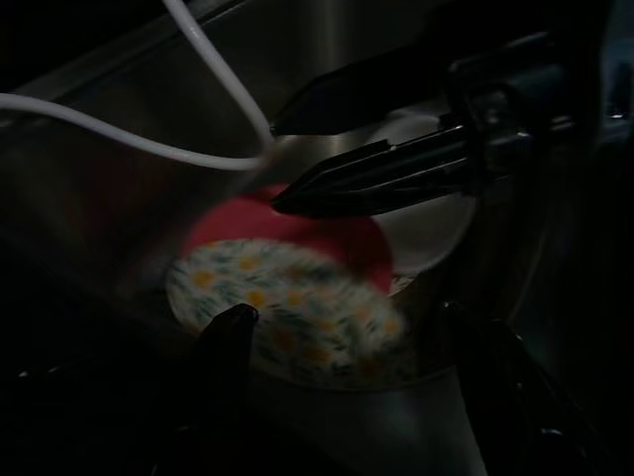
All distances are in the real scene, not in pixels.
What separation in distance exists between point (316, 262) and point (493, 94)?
9.35 inches

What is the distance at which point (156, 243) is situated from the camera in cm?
41.0

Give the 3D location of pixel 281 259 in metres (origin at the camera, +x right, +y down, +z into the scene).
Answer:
(-0.032, 0.019, 0.348)

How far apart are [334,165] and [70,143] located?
0.26 metres

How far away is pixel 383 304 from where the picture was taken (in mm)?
324

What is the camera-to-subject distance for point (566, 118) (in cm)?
12.3

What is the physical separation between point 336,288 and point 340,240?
0.174 ft

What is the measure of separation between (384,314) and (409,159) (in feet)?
0.67

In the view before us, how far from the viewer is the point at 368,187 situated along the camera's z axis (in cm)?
13.4

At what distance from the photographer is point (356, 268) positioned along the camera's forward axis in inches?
13.56

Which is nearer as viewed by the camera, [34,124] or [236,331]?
[236,331]

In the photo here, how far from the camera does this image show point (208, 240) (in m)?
0.37

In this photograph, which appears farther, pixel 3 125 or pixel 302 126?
pixel 3 125

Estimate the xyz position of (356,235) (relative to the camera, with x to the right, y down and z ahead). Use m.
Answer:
(0.035, -0.001, 0.367)

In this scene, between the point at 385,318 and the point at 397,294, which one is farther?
the point at 397,294

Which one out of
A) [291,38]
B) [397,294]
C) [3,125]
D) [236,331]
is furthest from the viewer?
[291,38]

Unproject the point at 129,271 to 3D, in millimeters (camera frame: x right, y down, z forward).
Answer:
(-184, 33, 388)

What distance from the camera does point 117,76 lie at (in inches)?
13.68

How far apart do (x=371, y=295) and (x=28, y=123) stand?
0.946 feet

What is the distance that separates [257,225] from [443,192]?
264mm

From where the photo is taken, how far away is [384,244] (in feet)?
1.20

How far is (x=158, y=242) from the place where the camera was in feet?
1.35

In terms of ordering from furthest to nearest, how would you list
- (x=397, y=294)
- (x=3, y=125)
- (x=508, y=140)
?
(x=397, y=294) > (x=3, y=125) > (x=508, y=140)
